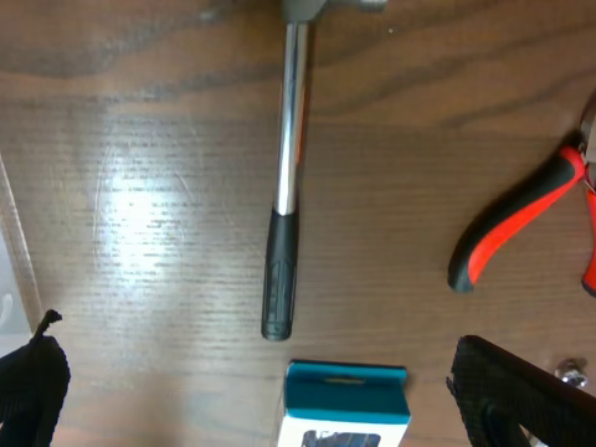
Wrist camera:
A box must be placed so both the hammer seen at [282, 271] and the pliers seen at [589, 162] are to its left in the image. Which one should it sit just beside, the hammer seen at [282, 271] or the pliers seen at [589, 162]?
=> The pliers
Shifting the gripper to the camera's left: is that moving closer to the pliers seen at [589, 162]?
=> No
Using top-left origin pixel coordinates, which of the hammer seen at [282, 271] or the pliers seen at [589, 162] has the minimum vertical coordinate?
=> The pliers
